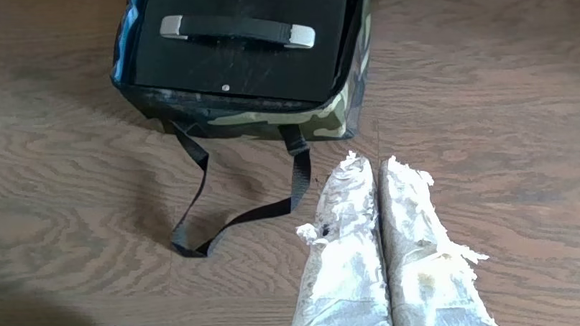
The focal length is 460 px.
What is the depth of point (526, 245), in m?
0.649
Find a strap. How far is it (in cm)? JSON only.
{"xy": [283, 207], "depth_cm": 66.6}
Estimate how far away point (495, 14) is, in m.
0.730
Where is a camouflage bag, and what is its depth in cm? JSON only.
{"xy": [197, 114], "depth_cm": 57.4}
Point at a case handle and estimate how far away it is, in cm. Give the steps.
Position in the image: (180, 26)
Edges: (161, 24), (315, 36)
Span in the image = √((315 - 161)² + (36 - 24)²) = 154 px
Actual span ≈ 20.0 cm
Depth = focal length · actual span / span in the image = 460 · 20.0 / 154 = 59.7 cm
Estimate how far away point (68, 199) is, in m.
0.713
